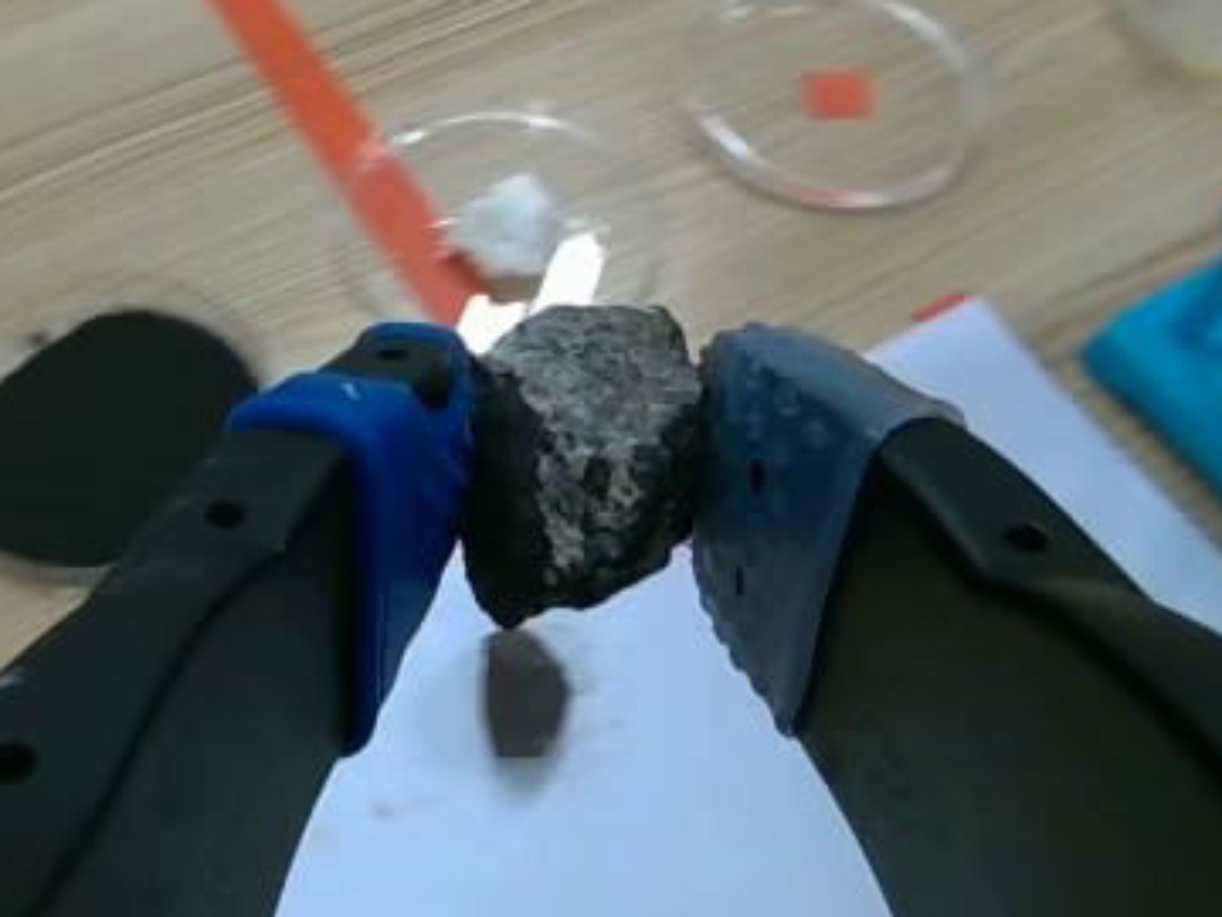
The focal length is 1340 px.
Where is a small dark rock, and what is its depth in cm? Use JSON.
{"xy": [524, 701], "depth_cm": 28.0}
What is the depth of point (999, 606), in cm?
9.6
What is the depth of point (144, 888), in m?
0.08
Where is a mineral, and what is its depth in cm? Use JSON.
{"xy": [588, 426], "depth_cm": 13.7}
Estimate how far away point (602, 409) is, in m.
0.14
